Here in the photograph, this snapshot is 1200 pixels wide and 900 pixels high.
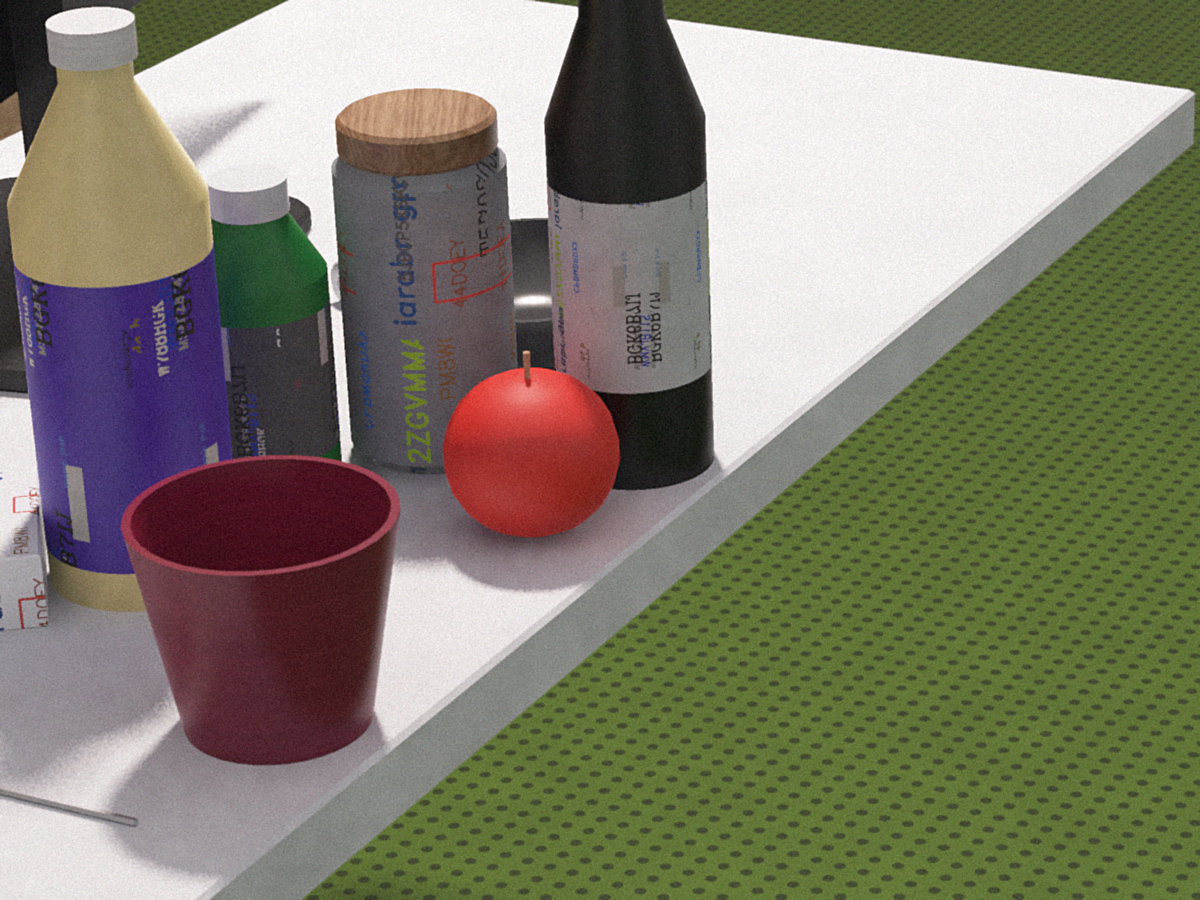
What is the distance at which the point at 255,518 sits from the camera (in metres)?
1.178

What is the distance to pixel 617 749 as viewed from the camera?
2412 millimetres

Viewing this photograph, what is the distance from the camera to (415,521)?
4.269 ft

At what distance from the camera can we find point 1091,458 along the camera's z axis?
2.817 meters

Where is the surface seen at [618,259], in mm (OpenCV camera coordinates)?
(7, -70, 1280)

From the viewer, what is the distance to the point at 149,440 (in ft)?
3.990

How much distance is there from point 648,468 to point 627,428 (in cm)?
1.8

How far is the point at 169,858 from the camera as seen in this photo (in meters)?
1.086

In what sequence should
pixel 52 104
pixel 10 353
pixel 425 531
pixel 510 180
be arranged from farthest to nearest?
pixel 510 180
pixel 10 353
pixel 425 531
pixel 52 104

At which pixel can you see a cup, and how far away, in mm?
(268, 629), 1106 mm

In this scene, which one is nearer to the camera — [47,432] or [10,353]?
[47,432]

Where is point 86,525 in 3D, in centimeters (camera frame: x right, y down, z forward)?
(-18.1, 2.7, 123.1)

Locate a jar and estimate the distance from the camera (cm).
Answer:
(420, 266), 129.7 cm

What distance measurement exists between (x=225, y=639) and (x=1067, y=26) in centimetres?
286.0

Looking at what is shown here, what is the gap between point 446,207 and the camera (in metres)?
1.289

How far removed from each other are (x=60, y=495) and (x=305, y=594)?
0.166m

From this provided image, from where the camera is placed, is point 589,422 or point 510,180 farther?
point 510,180

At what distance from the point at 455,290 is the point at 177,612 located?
23.6cm

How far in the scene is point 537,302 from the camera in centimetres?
148.1
